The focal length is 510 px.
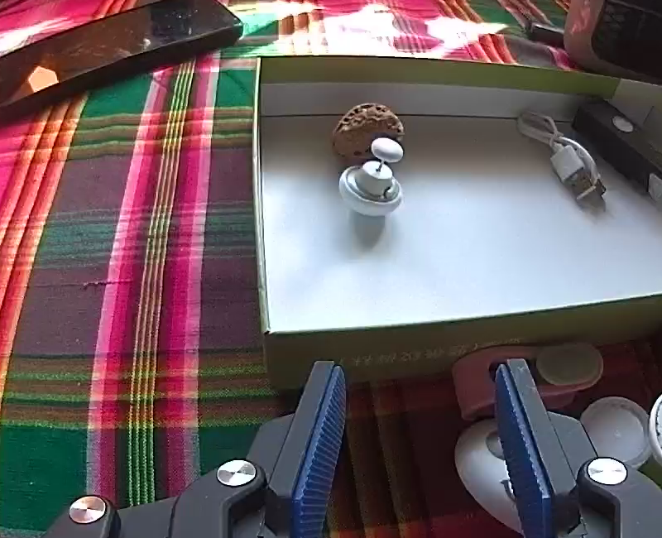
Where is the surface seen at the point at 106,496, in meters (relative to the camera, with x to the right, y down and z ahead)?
(-0.072, 0.070, 0.137)

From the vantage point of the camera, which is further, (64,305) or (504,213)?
(504,213)

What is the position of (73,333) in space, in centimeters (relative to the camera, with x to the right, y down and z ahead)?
(-9.5, 2.4, 16.9)

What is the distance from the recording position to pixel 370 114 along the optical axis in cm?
20.5

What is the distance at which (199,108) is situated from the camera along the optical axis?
0.807 ft

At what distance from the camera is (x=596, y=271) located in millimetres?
199

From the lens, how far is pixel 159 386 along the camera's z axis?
161 millimetres

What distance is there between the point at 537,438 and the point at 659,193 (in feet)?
0.660

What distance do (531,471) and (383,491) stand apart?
76 millimetres

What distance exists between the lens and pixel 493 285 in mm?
191

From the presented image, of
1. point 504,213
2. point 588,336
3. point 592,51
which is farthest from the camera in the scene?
point 592,51

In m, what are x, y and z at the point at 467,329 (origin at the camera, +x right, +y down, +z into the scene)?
(0.039, 0.017, 0.142)

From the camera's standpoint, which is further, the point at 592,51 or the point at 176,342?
the point at 592,51

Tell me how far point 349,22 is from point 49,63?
0.644 feet

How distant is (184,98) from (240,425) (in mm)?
175

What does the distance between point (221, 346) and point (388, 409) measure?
60mm

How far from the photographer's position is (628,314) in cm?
15.4

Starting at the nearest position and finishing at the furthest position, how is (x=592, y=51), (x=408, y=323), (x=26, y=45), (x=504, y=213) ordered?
(x=408, y=323), (x=504, y=213), (x=26, y=45), (x=592, y=51)

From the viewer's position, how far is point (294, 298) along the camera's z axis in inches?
7.15

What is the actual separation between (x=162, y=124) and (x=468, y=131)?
15.6cm

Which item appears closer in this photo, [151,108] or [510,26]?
[151,108]

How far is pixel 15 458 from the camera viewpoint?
13.9cm

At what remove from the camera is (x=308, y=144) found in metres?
0.232
